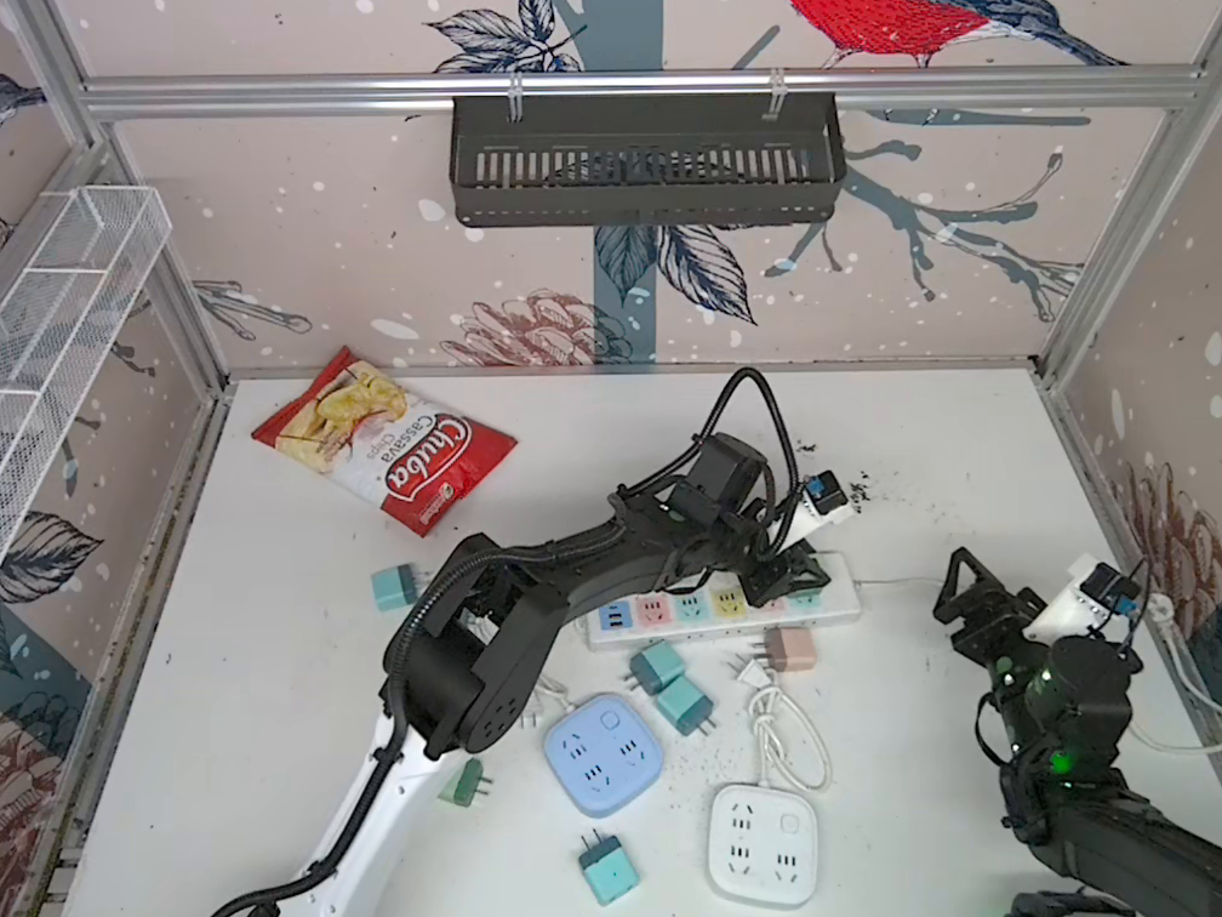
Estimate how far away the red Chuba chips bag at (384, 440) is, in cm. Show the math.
Endpoints: (355, 491), (413, 390)
Real size: about 15.5 cm
Size in pixels = sqrt((413 - 355)^2 + (491 - 390)^2) = 116 px
Focal length: about 880 px
Depth = focal length * real size / size in pixels = 880 * 15.5 / 116 = 117.6 cm
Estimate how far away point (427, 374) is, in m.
1.259
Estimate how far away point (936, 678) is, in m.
0.936
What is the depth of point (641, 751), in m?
0.860
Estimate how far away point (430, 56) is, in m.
0.935
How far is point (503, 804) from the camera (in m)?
0.859
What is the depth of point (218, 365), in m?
1.257
